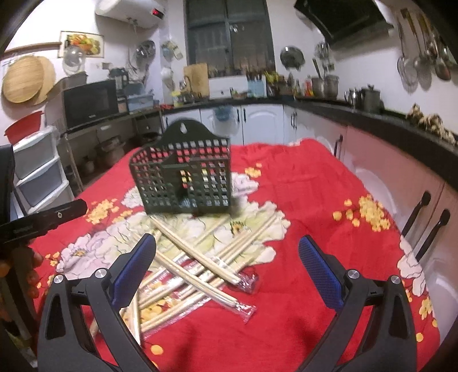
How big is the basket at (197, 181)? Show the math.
Real size ~ 17.0 cm
Edges: (177, 120), (182, 213)
Size in pixels = sqrt((182 - 177)**2 + (213 - 120)**2) = 93 px
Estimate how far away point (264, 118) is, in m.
1.566
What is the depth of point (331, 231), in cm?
22.7
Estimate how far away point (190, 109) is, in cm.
162.1
